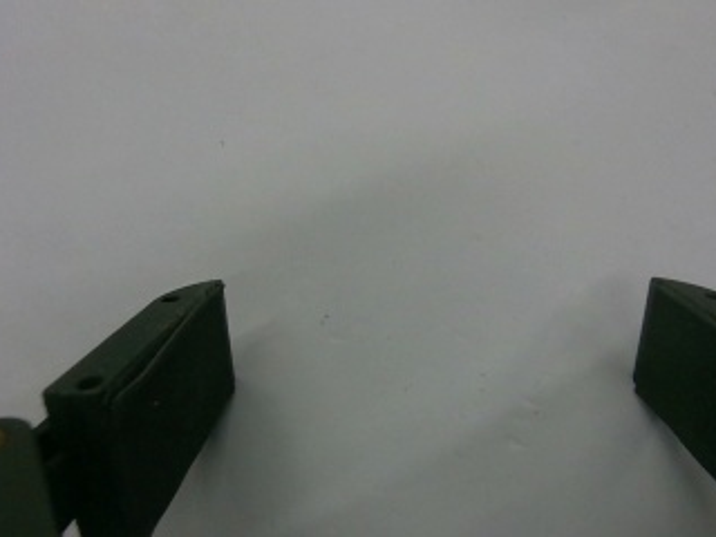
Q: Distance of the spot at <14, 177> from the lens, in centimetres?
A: 13.9
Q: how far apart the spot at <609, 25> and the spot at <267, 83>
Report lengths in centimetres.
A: 11.0
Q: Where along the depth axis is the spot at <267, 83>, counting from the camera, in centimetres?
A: 14.6
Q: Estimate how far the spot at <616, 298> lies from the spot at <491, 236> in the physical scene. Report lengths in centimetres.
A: 3.5
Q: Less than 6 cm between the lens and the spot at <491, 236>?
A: no
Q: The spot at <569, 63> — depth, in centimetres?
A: 14.3
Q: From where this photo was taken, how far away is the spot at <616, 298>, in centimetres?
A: 11.6
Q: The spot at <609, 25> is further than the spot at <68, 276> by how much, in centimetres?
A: 2.2
